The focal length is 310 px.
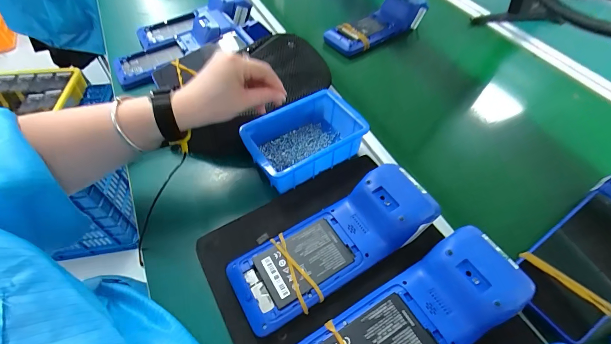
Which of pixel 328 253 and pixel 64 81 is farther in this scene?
pixel 64 81

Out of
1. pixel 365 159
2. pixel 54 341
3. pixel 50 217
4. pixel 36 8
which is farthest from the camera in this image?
pixel 36 8

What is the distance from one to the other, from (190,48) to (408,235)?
0.48m

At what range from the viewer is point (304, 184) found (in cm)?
40.9

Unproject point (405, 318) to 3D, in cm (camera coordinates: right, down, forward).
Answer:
(9.2, 13.4, 28.6)

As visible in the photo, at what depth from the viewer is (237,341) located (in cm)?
29.8

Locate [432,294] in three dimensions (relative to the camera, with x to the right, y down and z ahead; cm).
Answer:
(12.1, 11.6, 29.6)

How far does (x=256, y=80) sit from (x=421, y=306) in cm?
28.6

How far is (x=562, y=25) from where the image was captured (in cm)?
67.0

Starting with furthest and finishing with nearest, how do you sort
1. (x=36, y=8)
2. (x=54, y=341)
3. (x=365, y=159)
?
(x=36, y=8) > (x=365, y=159) > (x=54, y=341)

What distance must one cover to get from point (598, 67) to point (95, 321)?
3.187 feet

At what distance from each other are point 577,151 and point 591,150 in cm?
2.6

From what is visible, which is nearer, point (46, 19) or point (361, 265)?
point (361, 265)

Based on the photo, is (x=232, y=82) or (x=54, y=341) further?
(x=232, y=82)

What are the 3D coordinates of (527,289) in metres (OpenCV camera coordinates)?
(0.199, 0.105, 0.280)

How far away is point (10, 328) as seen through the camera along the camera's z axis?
0.16 m

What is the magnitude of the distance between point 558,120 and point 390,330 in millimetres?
756

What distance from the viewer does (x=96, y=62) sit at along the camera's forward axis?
3.616 ft

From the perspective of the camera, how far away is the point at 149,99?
321 mm

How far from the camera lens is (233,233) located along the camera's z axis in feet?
1.19

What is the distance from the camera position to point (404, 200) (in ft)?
1.08

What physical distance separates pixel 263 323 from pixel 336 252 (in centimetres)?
9.7

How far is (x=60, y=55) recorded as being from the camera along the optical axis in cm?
105.3
